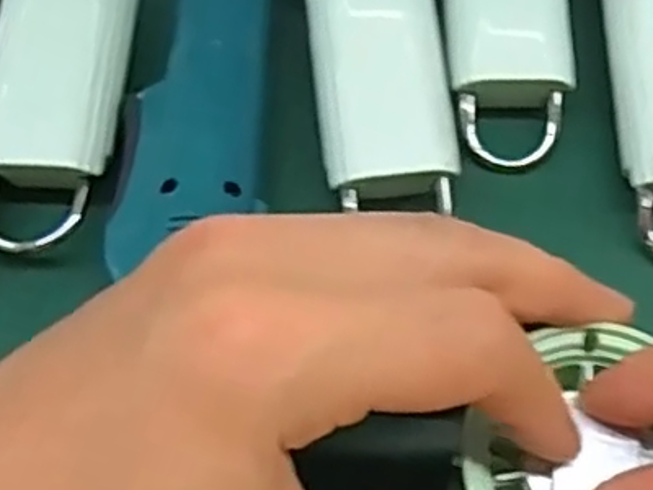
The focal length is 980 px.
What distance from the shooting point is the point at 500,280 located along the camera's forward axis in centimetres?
21.4

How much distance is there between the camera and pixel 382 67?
30.3 centimetres

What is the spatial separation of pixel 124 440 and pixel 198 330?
2.2 cm

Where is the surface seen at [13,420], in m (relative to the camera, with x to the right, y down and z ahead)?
(-0.057, 0.032, 0.192)

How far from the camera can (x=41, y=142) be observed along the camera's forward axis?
0.300m

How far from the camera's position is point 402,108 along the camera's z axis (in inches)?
11.82

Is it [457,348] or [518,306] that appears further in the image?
[518,306]

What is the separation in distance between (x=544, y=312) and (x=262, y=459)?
8.5cm

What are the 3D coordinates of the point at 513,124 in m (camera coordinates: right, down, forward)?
(0.062, -0.040, 0.317)

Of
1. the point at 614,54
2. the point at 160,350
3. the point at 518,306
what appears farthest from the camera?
the point at 614,54

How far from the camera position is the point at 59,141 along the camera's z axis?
0.299m

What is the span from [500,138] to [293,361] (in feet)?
0.558

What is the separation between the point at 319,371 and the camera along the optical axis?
0.170 m

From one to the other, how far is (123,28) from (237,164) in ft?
0.207

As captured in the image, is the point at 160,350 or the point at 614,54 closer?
the point at 160,350

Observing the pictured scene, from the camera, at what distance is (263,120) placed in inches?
12.24

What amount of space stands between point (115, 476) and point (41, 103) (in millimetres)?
167

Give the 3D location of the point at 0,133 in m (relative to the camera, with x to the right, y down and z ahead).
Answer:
(-0.098, -0.035, 0.308)

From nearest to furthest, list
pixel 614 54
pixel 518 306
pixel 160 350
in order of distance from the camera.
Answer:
pixel 160 350
pixel 518 306
pixel 614 54

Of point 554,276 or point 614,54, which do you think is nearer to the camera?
point 554,276

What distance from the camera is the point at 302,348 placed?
169 mm

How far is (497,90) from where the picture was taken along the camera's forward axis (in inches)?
12.41

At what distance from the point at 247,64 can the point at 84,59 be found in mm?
50
